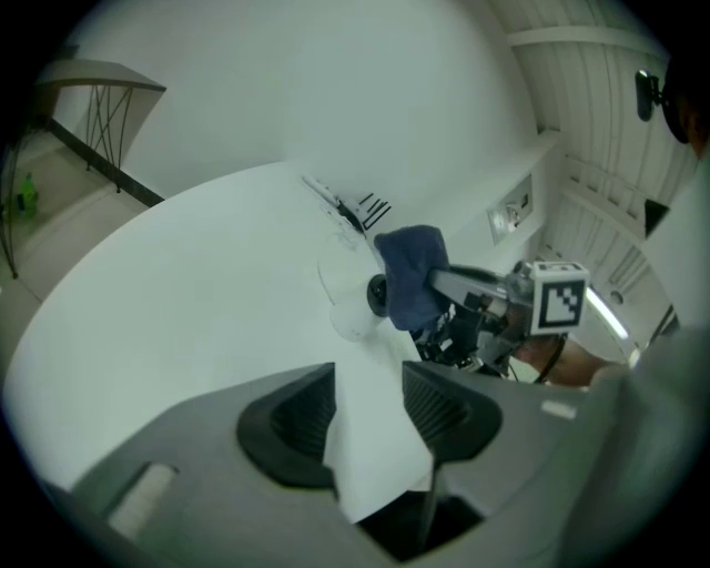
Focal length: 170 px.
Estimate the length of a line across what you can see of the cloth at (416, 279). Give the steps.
True size ≈ 15.2 cm
Endpoints: (406, 226), (426, 330)
Size in pixels = √((426 - 406)² + (330 - 226)²) = 106 px
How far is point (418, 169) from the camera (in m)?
0.94
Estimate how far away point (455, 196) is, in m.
1.12
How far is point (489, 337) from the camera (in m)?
0.17
